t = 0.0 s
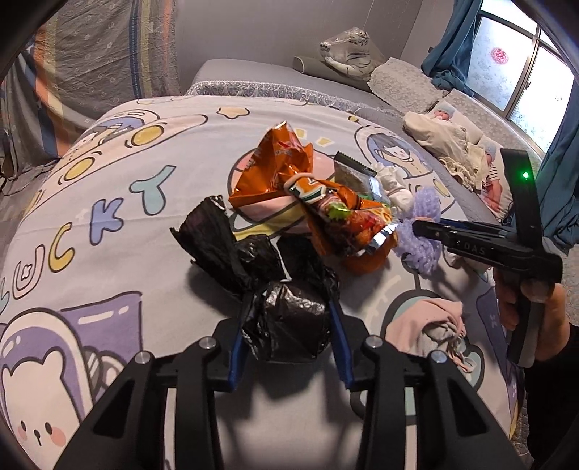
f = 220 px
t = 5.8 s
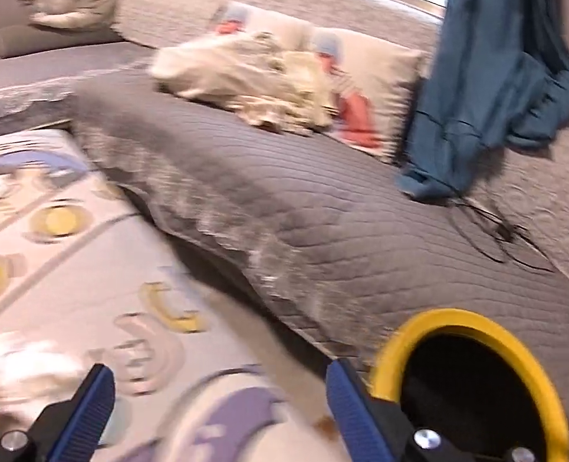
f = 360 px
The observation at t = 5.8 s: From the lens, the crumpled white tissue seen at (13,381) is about 15.3 centimeters away.
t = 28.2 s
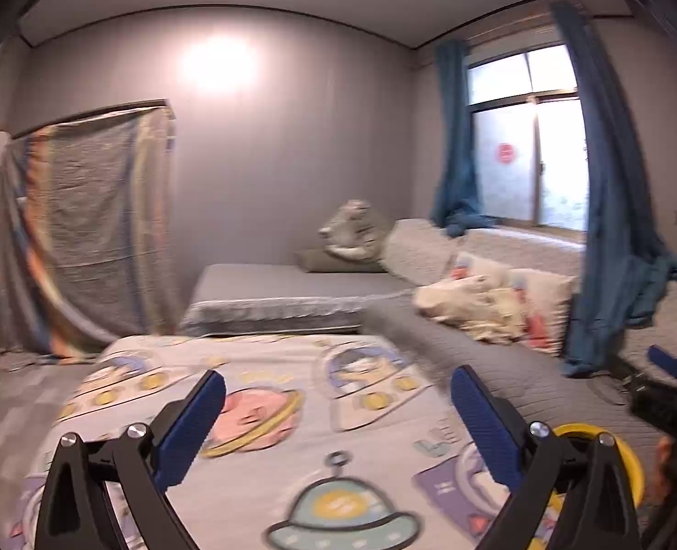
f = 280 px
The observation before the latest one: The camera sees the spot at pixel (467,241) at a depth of 76.1 centimeters.
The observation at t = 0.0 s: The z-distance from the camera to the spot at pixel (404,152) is 38.1 centimeters.
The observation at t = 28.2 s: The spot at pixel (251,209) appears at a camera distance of 214.8 centimeters.
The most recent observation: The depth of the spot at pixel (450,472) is 28.5 centimeters.
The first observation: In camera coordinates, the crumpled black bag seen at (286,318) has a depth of 10.0 centimeters.
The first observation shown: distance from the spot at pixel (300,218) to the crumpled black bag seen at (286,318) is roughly 11.9 centimeters
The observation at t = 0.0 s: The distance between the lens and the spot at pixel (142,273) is 13.4 centimeters.
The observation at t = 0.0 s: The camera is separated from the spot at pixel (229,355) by 7.4 centimeters.
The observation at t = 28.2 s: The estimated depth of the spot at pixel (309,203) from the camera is 232.9 centimeters.
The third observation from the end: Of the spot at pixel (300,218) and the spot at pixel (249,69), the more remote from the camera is the spot at pixel (249,69).
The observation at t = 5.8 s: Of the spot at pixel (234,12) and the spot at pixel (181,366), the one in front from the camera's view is the spot at pixel (181,366).
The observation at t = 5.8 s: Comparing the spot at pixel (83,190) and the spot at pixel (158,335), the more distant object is the spot at pixel (83,190).
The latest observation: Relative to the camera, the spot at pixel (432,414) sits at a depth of 41.7 centimeters.
